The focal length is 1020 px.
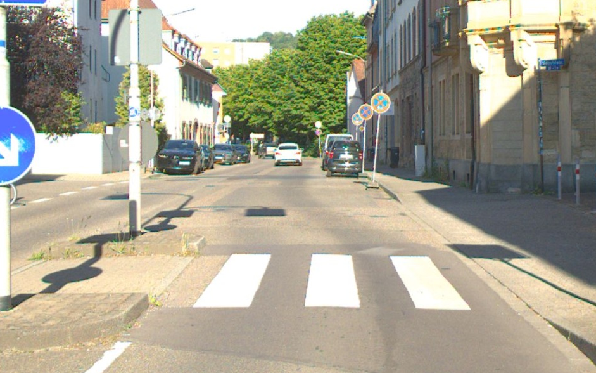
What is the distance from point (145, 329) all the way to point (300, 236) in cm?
789

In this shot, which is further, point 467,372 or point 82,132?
point 82,132

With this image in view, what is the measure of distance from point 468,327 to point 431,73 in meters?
29.7

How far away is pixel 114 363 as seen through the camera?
23.9 feet

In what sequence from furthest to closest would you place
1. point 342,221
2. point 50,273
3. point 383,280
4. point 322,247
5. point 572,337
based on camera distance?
point 342,221 → point 322,247 → point 50,273 → point 383,280 → point 572,337

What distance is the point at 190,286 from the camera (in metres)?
10.8

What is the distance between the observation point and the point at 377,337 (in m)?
7.94

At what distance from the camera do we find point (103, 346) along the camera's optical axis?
7902 millimetres

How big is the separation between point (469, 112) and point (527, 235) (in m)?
14.8

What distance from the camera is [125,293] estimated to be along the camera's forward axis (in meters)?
10.4

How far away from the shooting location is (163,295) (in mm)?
9988

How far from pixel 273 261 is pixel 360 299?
10.0ft

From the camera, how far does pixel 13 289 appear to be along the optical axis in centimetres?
1089

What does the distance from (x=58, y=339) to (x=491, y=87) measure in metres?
20.3

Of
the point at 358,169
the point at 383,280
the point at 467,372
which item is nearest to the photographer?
the point at 467,372

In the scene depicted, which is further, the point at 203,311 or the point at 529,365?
the point at 203,311

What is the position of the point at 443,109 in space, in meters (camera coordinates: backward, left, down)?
(-35.78, -5.12, -2.57)

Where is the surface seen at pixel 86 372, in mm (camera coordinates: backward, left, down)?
(-6985, 1393, 1167)

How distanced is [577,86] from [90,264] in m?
16.0

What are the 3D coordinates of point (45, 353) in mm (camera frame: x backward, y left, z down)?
(-7669, 1819, 1149)

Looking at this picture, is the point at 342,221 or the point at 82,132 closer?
the point at 342,221

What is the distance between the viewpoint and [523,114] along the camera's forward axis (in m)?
25.6

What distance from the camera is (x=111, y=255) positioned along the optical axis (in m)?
13.4
